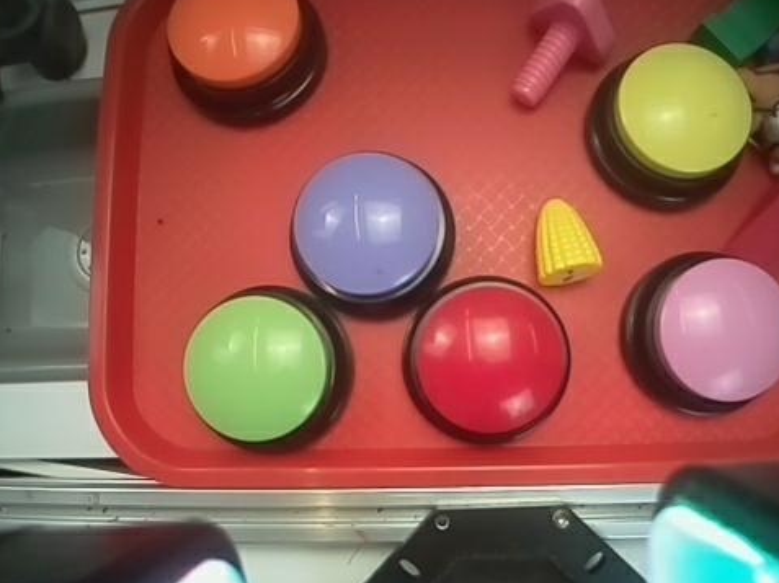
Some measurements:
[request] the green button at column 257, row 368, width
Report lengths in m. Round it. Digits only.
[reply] 0.07
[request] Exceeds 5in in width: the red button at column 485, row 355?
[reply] No.
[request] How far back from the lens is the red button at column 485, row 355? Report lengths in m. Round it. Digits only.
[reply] 0.26
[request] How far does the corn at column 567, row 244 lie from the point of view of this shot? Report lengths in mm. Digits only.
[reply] 264
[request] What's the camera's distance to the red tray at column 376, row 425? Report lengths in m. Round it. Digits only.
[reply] 0.29
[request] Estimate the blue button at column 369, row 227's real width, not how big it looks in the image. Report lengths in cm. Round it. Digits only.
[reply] 7
